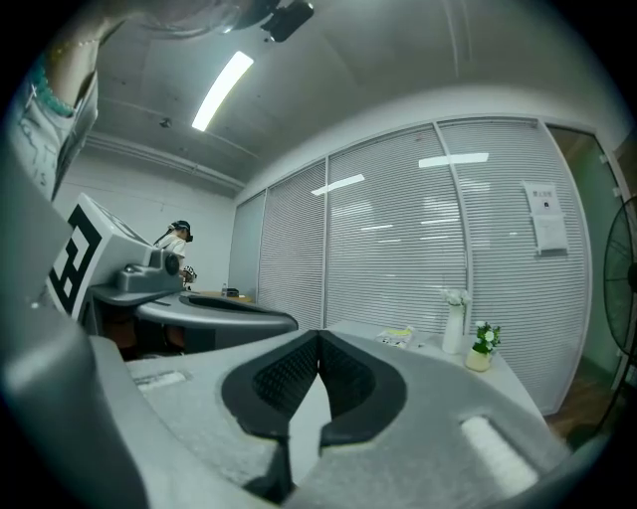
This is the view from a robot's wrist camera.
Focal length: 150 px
Measure how much further back point [266, 258] is relative to point [437, 277]. Answer: Approximately 1.13 meters
Which sits further from the lens, point [293, 205] or point [190, 238]? Answer: Point [293, 205]
Point [236, 280] is how far from the camera? Answer: Approximately 2.48 meters
How far is point [288, 225] from where the picture was taken? Answer: Approximately 1.83 meters
Measure point [293, 205] to point [190, 238], straight line. Answer: Approximately 1.25 meters
At what distance from the camera does point [291, 153] appear? Answer: Approximately 2.01 meters
